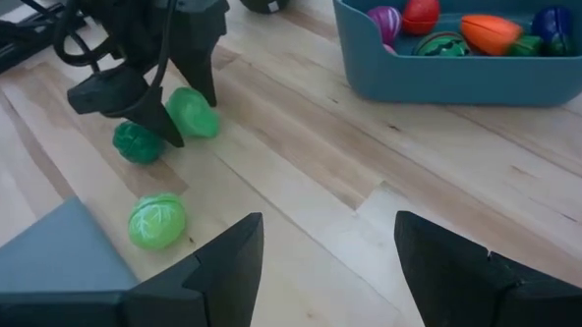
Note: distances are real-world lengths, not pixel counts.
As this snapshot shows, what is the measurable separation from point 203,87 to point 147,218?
174 millimetres

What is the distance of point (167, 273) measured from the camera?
0.214 feet

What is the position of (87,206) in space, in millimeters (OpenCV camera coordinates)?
(-214, 46, 339)

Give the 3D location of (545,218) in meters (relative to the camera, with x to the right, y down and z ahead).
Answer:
(0.217, 0.047, 0.262)

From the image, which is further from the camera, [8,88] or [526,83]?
[8,88]

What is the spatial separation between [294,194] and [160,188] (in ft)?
0.47

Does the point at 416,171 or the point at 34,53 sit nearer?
the point at 416,171

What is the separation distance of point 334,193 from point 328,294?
0.09 meters

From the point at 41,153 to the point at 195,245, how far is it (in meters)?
0.25

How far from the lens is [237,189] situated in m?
0.32

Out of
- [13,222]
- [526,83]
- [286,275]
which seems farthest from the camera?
[13,222]

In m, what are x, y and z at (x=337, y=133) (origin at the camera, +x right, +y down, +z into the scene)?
(0.051, -0.033, 0.345)

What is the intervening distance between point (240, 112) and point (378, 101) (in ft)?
0.53

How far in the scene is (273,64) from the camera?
0.42m

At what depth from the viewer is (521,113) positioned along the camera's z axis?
323 millimetres

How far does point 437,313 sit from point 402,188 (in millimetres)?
232

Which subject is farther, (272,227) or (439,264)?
(272,227)

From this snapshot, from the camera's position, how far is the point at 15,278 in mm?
286

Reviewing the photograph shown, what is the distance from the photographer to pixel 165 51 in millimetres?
284

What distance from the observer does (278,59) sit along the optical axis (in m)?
0.43

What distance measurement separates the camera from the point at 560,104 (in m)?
0.31

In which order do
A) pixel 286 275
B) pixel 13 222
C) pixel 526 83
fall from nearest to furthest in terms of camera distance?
pixel 286 275 → pixel 526 83 → pixel 13 222

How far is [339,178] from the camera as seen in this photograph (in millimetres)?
314
